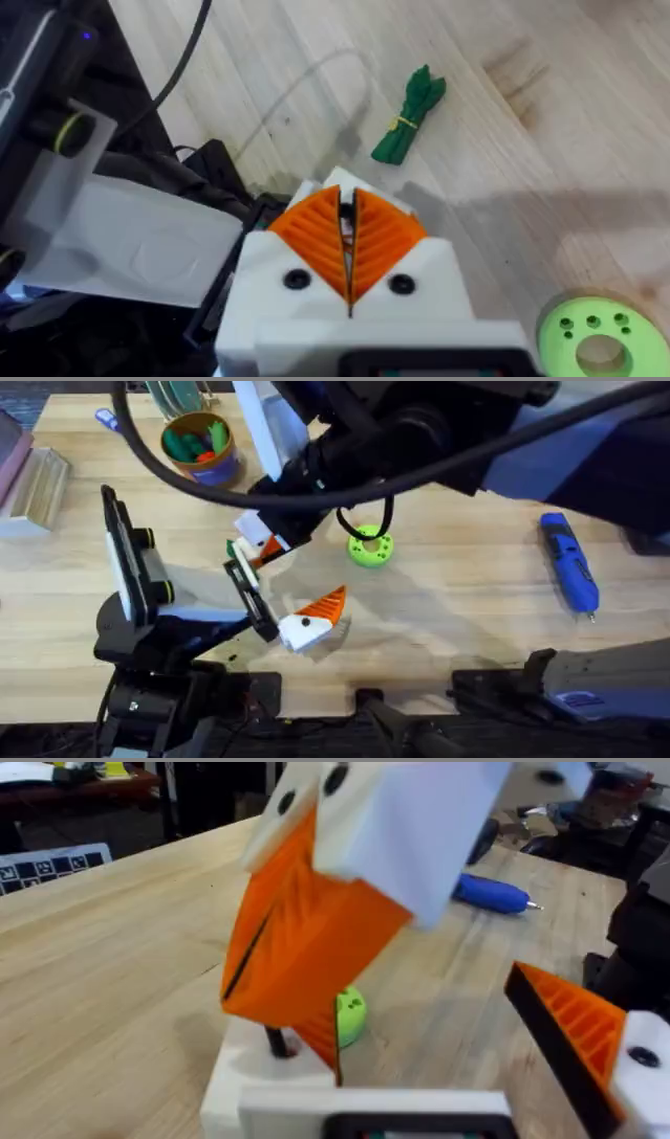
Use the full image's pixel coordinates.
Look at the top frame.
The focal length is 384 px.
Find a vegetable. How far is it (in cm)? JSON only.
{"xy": [411, 115], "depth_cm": 36.5}
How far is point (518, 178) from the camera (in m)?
0.346
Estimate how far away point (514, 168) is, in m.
0.348
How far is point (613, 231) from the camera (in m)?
0.319
